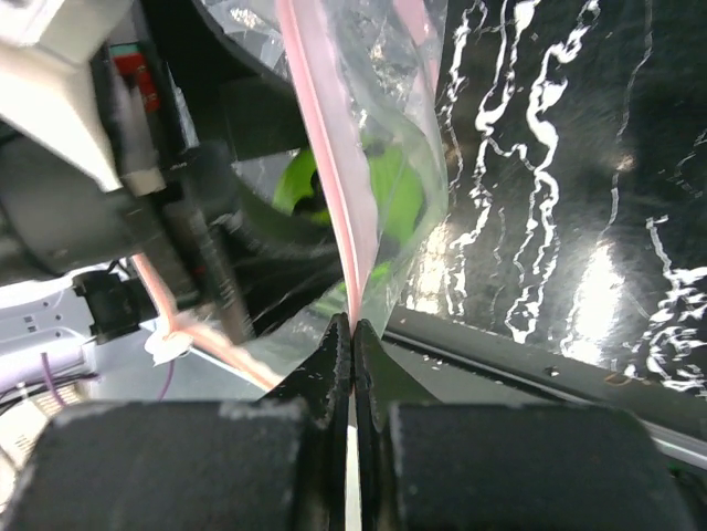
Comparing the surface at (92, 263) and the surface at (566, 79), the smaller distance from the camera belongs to the surface at (92, 263).
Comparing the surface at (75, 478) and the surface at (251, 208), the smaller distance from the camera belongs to the surface at (75, 478).
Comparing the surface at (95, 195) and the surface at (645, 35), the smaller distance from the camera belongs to the surface at (95, 195).
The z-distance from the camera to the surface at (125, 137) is 11.2cm.
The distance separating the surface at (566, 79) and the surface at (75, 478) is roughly 36.4cm.
